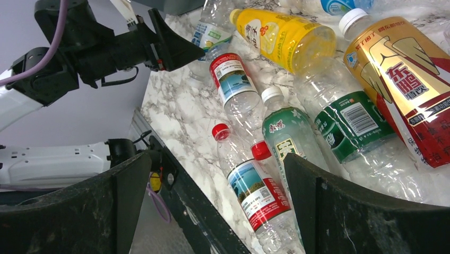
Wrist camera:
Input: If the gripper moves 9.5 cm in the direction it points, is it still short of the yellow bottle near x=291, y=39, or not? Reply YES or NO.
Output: YES
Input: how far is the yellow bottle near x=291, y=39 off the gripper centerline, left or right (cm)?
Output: right 8.8
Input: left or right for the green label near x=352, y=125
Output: right
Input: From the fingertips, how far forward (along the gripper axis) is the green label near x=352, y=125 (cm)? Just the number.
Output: 6.5
